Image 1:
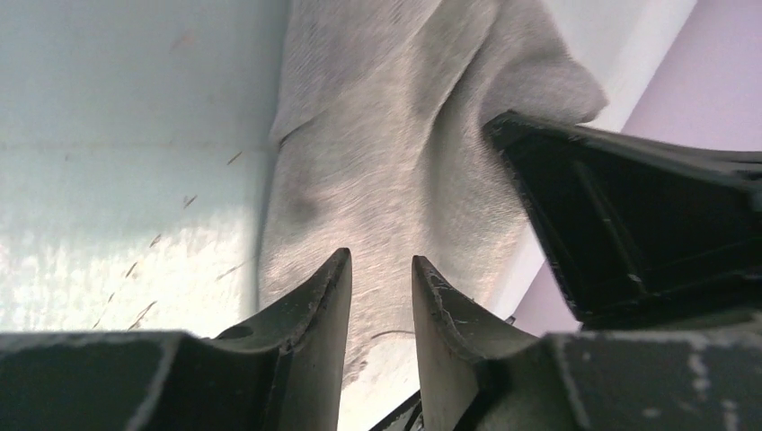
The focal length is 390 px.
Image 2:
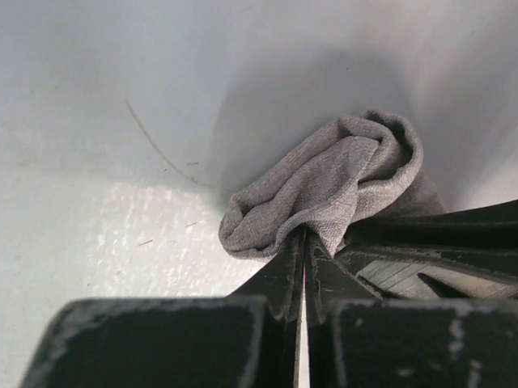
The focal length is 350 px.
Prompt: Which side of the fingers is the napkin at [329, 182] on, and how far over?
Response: Right by 0.3 inches

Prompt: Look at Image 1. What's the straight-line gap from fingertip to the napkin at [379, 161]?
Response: 1.9 inches

